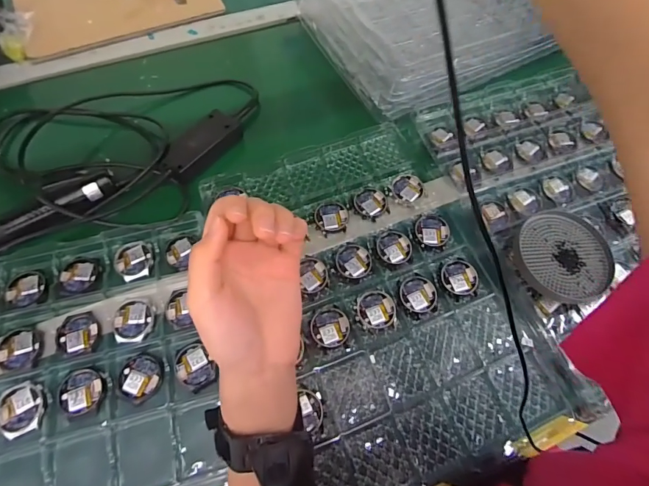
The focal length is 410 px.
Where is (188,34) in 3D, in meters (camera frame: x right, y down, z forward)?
(-0.235, -0.363, 0.697)

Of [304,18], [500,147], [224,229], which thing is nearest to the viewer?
[224,229]

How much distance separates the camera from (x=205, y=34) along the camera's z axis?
27.64 inches

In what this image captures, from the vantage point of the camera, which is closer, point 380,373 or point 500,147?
point 380,373

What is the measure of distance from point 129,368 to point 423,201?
0.412 m

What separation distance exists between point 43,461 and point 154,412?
105 mm

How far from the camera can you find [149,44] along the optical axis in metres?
0.686

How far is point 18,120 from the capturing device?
60.9 centimetres

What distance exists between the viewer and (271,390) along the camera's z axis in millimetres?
281

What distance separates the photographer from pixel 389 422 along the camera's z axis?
0.453 m

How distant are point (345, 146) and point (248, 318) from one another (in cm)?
39.9

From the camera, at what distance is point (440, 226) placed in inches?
21.43

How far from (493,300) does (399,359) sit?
0.142m

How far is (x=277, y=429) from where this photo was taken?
29.2 cm

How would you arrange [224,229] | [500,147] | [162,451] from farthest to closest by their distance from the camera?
[500,147] → [162,451] → [224,229]

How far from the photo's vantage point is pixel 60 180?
547 mm

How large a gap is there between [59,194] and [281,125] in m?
1.105

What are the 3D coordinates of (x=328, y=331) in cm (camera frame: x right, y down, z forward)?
(0.5, 10.1, 48.7)

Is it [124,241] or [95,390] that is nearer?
[95,390]

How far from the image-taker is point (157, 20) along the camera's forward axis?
2.285 ft

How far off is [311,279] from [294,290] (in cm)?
21.3

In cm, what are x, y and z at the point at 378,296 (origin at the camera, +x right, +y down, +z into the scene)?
(6.6, 6.4, 50.5)
